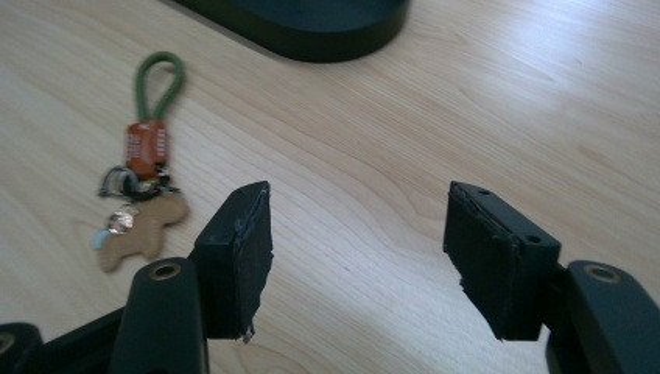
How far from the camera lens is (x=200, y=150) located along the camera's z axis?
0.231 metres

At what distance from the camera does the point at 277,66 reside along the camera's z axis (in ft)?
0.873

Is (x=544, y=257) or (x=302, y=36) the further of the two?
(x=302, y=36)

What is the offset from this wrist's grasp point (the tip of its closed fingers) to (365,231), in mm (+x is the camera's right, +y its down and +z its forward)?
(13, 21, 94)

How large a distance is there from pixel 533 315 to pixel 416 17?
28.5cm

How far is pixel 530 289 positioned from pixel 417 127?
18.5cm

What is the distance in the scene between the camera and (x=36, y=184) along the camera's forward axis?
8.56 inches

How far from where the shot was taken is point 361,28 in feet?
0.810

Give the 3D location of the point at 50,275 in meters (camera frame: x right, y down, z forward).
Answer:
(-0.160, 0.051, 0.192)

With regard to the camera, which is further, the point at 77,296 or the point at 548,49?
the point at 548,49

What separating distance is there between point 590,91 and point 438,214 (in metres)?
0.168

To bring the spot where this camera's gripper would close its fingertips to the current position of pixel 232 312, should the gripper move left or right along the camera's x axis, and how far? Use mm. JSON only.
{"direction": "left", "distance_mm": 29}

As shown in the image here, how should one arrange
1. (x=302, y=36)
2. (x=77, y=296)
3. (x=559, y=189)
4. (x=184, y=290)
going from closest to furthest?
(x=184, y=290) < (x=77, y=296) < (x=559, y=189) < (x=302, y=36)

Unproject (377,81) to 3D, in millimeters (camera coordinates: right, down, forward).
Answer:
(37, -81, 260)

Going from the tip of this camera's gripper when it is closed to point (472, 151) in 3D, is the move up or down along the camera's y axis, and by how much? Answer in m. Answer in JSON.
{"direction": "up", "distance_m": 0.030}

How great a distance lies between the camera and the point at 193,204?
21.3 centimetres

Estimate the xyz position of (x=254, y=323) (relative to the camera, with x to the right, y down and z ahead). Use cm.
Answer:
(-4.0, 7.4, 18.2)

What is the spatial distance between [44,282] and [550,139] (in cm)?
33.4

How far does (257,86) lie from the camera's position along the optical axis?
257 millimetres

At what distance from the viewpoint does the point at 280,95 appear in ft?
0.829

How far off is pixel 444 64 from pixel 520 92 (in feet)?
0.201

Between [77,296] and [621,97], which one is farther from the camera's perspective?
[621,97]

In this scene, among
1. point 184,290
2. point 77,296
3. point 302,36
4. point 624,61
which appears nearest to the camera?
point 184,290

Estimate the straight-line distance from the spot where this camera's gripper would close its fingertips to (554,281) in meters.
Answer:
0.059

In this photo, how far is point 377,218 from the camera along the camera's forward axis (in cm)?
21.0

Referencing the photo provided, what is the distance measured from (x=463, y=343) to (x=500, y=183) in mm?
105

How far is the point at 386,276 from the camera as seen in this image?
0.194 metres
